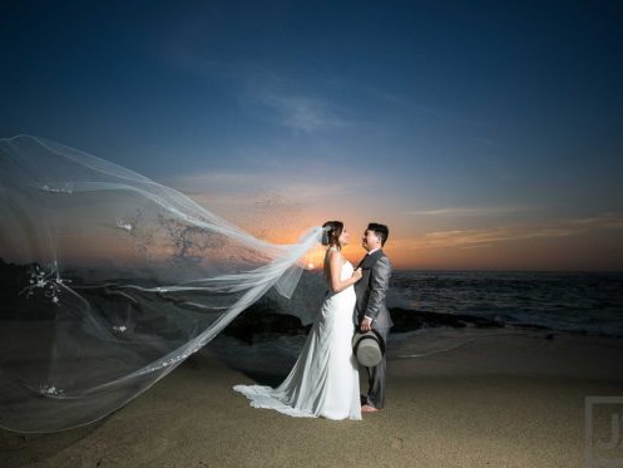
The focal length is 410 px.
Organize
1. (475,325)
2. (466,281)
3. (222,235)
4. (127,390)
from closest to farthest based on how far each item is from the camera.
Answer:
(127,390)
(222,235)
(475,325)
(466,281)

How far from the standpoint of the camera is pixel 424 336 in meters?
12.3

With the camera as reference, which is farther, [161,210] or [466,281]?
[466,281]

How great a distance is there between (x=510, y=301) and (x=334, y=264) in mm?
24692

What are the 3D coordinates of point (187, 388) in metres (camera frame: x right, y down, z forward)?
(-1.85, 2.30, 6.11)

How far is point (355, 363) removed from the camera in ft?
17.1

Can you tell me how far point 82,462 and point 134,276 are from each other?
180 centimetres

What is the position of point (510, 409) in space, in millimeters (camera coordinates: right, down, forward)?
(2653, 2345, 5576)

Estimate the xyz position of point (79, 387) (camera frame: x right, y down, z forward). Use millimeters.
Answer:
(-2309, 1525, 4049)

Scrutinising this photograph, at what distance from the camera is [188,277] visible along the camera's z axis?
483cm

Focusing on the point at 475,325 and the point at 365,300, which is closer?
the point at 365,300

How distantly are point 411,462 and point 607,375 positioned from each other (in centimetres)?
569

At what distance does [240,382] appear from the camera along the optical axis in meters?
6.60

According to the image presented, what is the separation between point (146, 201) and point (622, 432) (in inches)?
239

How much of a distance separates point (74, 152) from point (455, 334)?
11.8 meters

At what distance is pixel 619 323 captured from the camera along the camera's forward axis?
17.3 metres

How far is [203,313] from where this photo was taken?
483 centimetres

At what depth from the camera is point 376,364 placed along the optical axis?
504 centimetres

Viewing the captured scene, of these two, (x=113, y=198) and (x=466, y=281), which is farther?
(x=466, y=281)

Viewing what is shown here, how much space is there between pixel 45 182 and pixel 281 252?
2.85 metres

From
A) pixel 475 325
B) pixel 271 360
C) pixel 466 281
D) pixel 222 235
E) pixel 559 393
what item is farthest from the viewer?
pixel 466 281

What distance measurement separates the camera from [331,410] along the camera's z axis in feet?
16.4

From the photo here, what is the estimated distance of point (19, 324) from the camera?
12.4ft
